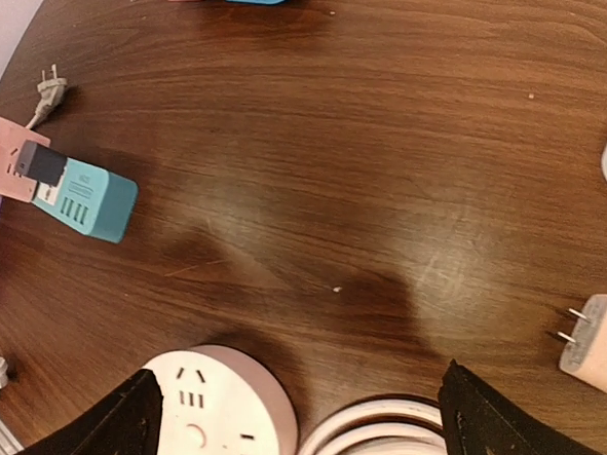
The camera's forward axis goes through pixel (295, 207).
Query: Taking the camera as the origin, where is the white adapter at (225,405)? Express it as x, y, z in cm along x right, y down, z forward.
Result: (-3.6, 10.0, 15.5)
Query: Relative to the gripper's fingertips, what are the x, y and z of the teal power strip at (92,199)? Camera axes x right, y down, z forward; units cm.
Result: (-14.4, -6.0, 12.5)
